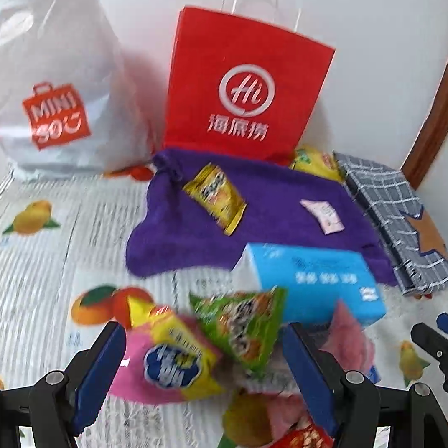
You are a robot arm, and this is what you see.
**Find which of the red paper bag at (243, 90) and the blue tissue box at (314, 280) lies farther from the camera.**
the red paper bag

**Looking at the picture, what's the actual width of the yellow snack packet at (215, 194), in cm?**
I'd say 4.7 cm.

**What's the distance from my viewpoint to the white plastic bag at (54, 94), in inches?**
Roughly 9.2 in from the viewpoint.

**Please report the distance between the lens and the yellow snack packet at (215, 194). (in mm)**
Its depth is about 311 mm.

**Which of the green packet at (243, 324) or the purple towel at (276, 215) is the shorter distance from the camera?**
Going with the green packet.

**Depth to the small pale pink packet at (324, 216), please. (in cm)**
Roughly 37.3 cm.

